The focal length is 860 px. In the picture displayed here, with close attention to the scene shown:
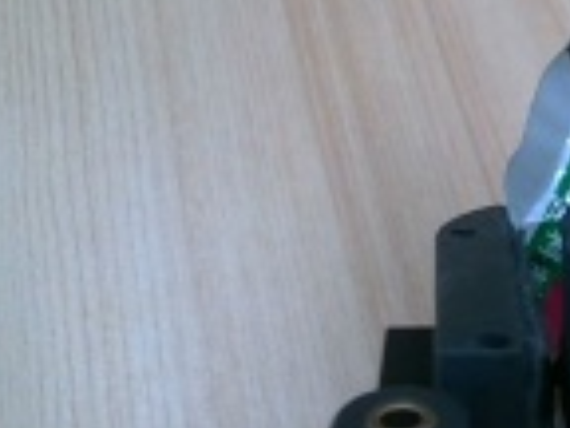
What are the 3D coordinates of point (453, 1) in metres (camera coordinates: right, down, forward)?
(0.035, -0.044, 0.174)

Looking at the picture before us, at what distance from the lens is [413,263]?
0.481 feet

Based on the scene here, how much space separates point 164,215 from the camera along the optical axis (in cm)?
15.8

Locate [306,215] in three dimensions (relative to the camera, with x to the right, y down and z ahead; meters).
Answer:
(0.004, 0.000, 0.154)

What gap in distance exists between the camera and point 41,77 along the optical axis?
178 millimetres

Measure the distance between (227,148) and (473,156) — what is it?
0.148 feet

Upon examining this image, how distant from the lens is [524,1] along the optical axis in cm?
17.2

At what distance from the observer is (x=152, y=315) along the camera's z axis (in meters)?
0.149

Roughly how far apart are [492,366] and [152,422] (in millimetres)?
80

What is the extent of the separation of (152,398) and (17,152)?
0.056 meters

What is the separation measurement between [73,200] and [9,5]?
0.050 meters

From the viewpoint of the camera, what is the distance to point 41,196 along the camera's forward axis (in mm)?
164

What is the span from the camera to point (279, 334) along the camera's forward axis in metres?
0.144

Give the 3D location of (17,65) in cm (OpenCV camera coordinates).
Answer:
(-5.0, -2.9, 18.0)

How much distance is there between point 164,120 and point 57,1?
39 millimetres

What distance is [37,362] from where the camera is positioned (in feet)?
0.486

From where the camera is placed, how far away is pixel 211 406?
0.140 meters

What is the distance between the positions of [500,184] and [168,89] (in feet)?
0.217
